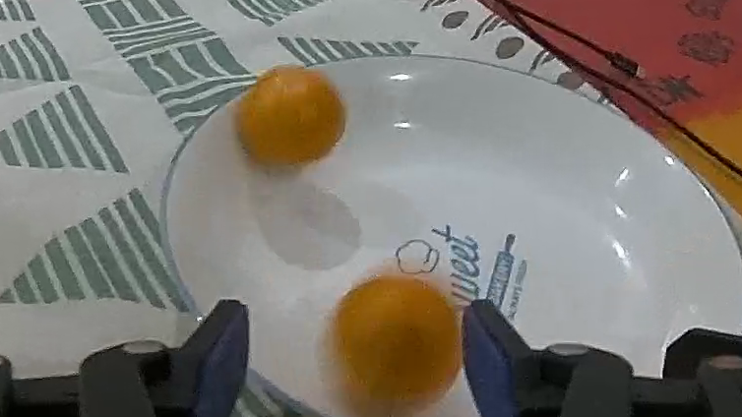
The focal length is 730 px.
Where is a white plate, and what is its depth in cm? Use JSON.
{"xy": [517, 190], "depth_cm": 30.4}
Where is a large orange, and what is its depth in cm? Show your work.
Location: (293, 110)
Endpoints: (235, 116), (345, 116)
Size in the image = 345 − 235 = 110 px
True size ≈ 4.1 cm
Depth = focal length × true size / size in the image = 730 × 4.1 / 110 = 27.2 cm
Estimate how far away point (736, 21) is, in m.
0.56
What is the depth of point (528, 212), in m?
0.30
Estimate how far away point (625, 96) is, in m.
0.41
